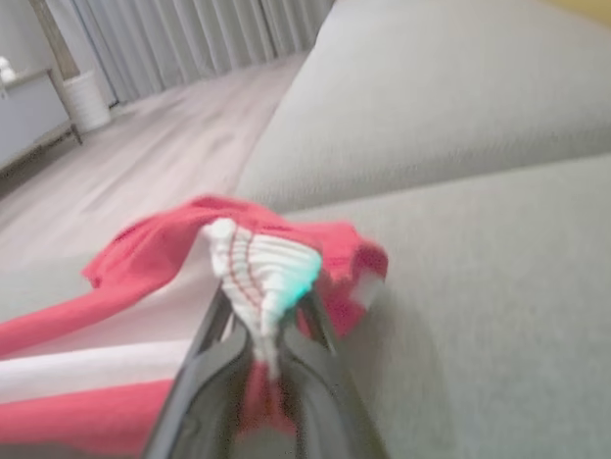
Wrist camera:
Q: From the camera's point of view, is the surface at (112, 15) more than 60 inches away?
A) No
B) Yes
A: B) Yes
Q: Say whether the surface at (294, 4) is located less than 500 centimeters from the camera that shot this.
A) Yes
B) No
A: A) Yes
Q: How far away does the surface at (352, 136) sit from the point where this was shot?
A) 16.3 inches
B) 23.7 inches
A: B) 23.7 inches
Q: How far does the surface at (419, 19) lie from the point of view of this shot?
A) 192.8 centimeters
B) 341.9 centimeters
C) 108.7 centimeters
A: C) 108.7 centimeters
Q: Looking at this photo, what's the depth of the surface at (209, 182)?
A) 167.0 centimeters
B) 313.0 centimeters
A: A) 167.0 centimeters
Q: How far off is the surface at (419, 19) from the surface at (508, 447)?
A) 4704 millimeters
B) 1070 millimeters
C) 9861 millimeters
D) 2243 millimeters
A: B) 1070 millimeters
